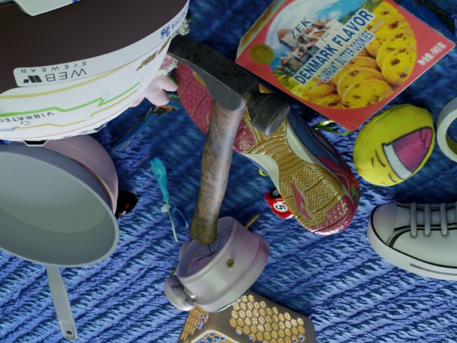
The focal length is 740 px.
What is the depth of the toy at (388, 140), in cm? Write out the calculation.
Edge pixels: (394, 105), (394, 185)
Physical span ~ 8.0 cm
Apparent span = 185 - 105 = 80 px
Depth = focal length * physical span / apparent span = 740 * 8.0 / 80 = 74.0 cm
